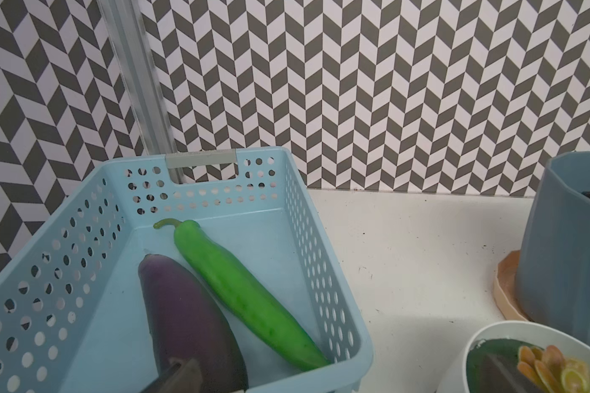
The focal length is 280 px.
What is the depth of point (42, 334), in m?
0.207
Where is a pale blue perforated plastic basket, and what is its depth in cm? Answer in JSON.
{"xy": [42, 360], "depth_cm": 20.4}
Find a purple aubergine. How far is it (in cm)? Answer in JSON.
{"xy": [188, 325], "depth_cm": 21.3}
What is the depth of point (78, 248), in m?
0.254
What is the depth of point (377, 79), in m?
0.406
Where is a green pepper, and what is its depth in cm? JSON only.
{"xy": [244, 295], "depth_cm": 24.9}
